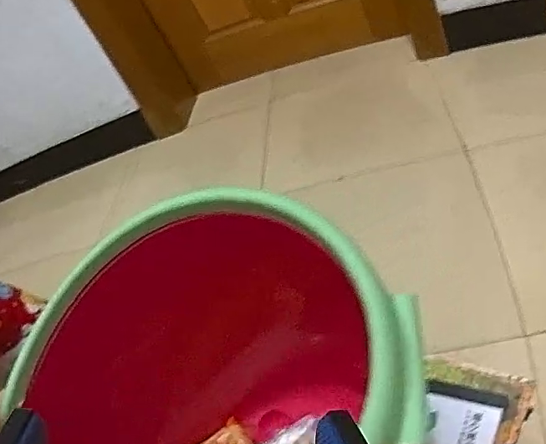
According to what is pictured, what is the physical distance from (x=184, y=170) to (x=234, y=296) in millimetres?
1182

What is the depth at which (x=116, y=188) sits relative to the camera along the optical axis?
1588 millimetres

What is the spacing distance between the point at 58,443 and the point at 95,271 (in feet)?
0.393

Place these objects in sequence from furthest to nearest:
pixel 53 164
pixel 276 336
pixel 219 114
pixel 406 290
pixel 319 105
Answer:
pixel 53 164 → pixel 219 114 → pixel 319 105 → pixel 406 290 → pixel 276 336

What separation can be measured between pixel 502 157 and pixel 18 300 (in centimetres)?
97.1

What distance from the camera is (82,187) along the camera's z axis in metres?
1.697

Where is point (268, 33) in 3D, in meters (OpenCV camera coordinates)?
(0.003, -0.633, 1.671)

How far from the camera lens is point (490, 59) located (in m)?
1.334

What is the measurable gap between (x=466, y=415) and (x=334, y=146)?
966 millimetres

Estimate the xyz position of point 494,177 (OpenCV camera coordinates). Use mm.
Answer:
(464, -102, 1010)

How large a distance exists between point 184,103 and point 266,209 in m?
1.539

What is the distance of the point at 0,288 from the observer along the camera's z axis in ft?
1.637

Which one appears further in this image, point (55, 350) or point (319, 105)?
point (319, 105)

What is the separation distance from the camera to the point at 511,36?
4.465ft

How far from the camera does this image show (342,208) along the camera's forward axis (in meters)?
1.118

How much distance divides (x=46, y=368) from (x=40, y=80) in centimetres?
153.5

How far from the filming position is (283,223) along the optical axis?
283mm

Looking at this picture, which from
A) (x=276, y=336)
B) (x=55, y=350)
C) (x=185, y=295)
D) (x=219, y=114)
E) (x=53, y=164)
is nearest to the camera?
(x=55, y=350)

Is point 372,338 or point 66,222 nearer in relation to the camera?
point 372,338

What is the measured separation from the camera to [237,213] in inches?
11.80

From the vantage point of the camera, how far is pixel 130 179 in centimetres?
159.4

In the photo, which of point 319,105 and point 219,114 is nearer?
point 319,105

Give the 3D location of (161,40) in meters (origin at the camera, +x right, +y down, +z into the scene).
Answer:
(-0.359, -0.628, 1.675)
